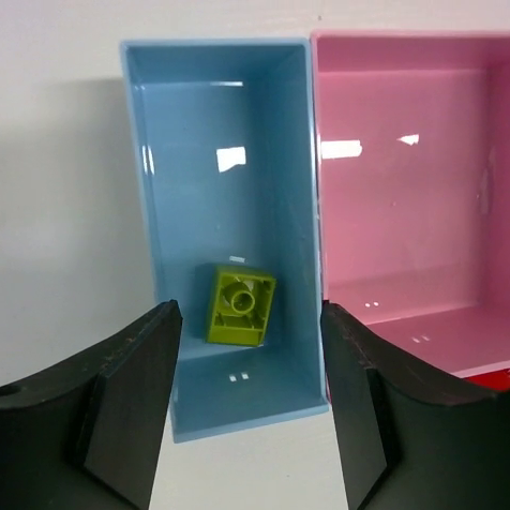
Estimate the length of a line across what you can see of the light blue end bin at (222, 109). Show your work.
Physical size: about 16.5 cm
Edges: (214, 41), (266, 423)
Apparent size = sqrt((266 - 214)^2 + (423 - 41)^2) = 386 px
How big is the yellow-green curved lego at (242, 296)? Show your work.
Physical size: about 4.5 cm
Edges: (234, 344), (247, 267)
Apparent size = sqrt((247 - 234)^2 + (344 - 267)^2) = 78 px
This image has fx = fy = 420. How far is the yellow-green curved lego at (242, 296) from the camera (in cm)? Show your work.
Depth = focal length * physical size / apparent size = 420 * 4.5 / 78 = 24.2 cm
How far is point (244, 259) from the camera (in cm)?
24.9
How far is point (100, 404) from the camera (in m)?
0.079
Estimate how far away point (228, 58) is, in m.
0.181
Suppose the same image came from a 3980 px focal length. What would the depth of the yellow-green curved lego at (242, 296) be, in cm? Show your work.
Depth = focal length * physical size / apparent size = 3980 * 4.5 / 78 = 229.6 cm
